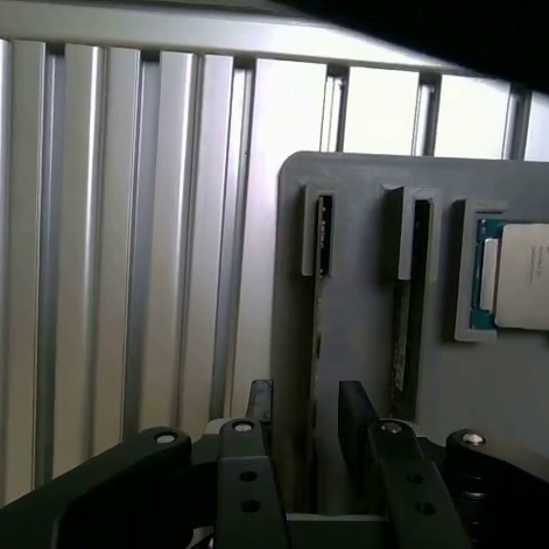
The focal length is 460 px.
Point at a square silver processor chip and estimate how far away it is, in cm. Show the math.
Location: (546, 258)
Opposite edges: (540, 328), (548, 224)
Apparent size = √((548 - 540)² + (328 - 224)²) = 104 px
Real size ≈ 4.2 cm
Depth = focal length · real size / apparent size = 460 · 4.2 / 104 = 18.6 cm
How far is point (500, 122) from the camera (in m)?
0.197
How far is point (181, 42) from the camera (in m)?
0.192
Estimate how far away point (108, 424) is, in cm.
20.7
